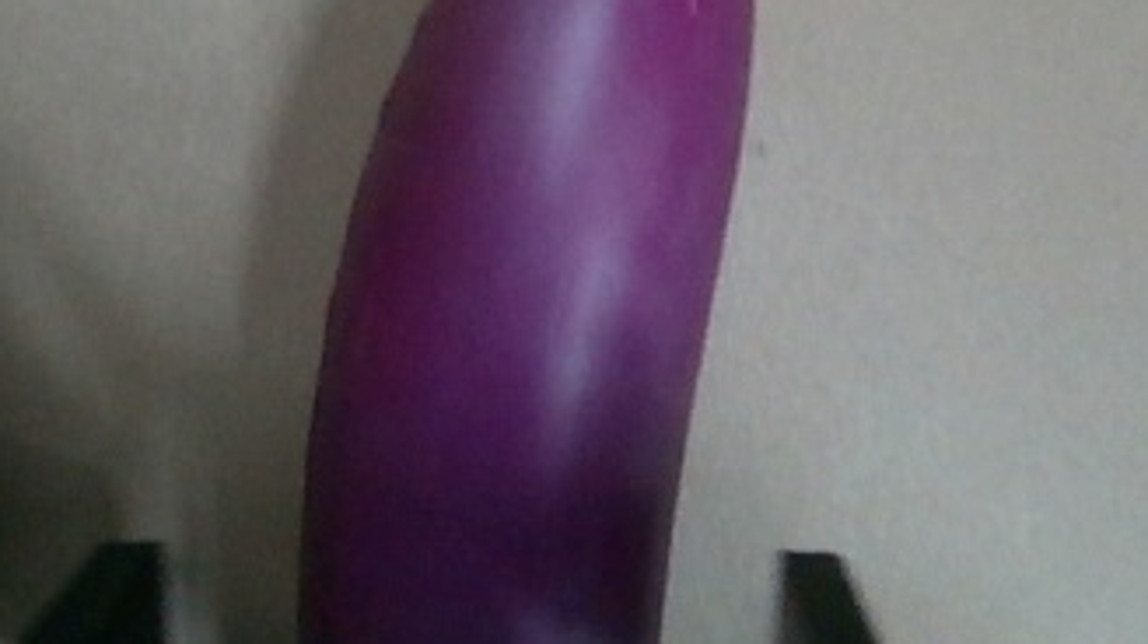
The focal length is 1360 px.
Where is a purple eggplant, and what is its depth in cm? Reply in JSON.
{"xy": [519, 313], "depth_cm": 12.6}
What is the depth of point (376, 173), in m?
0.137
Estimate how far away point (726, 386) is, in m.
0.171
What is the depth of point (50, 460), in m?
0.147
